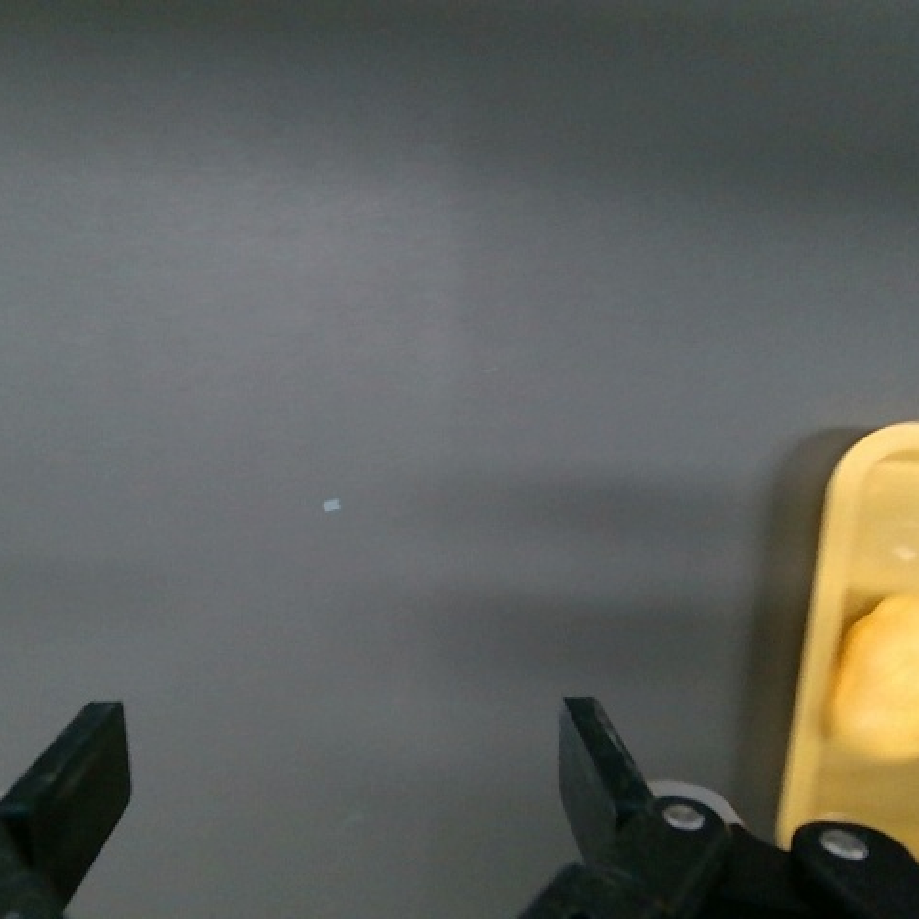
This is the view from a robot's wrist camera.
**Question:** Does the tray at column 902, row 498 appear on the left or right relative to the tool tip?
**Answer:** right

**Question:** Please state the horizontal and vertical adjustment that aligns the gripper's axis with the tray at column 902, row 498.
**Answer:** right 28.8 centimetres and up 2.4 centimetres

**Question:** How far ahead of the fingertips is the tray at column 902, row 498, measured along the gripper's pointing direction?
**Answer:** approx. 24.0 centimetres

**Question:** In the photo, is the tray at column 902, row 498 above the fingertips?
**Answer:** yes

